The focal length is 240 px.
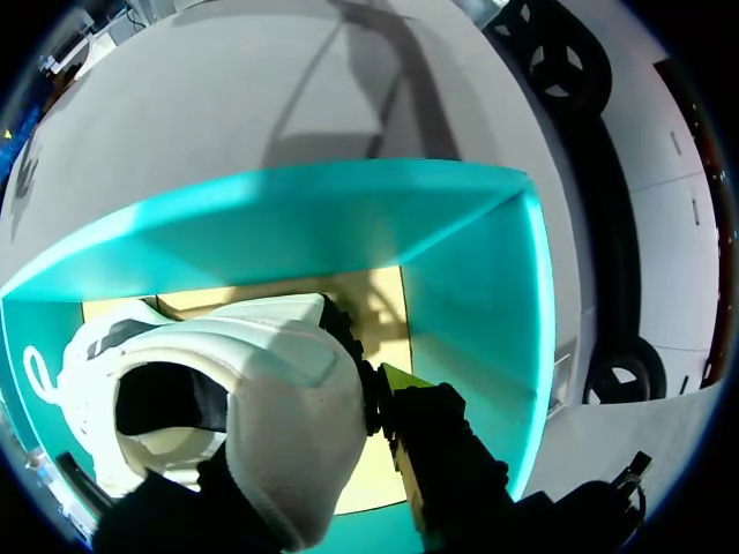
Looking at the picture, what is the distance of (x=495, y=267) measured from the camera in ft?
0.27

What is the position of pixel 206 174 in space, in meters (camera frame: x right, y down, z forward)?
(-0.139, -0.091, 0.177)

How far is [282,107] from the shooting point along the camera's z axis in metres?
0.19

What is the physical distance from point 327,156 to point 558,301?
315 millimetres

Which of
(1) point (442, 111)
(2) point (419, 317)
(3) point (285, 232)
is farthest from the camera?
(1) point (442, 111)

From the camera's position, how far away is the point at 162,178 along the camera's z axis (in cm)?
16.8

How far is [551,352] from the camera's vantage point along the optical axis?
62mm

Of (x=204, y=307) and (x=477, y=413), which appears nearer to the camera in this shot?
(x=477, y=413)

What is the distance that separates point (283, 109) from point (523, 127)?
31.4 cm

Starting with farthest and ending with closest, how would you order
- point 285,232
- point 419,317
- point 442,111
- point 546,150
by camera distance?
point 546,150 → point 442,111 → point 419,317 → point 285,232

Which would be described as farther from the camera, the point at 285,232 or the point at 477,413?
the point at 477,413

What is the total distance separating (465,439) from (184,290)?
205mm

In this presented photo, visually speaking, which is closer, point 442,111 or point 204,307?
point 204,307

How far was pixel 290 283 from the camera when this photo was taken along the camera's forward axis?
179mm

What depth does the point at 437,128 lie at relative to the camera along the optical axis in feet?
0.70

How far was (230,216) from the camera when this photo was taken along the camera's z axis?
2.16 inches

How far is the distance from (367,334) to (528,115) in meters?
0.39

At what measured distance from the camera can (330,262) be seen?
143 mm

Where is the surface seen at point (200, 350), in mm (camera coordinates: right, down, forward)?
(-62, 29, 77)

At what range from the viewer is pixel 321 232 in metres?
0.08

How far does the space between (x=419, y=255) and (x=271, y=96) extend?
215 mm

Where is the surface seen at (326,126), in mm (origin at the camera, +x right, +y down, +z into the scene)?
(-31, -138, 195)

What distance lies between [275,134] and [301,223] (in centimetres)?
17.4
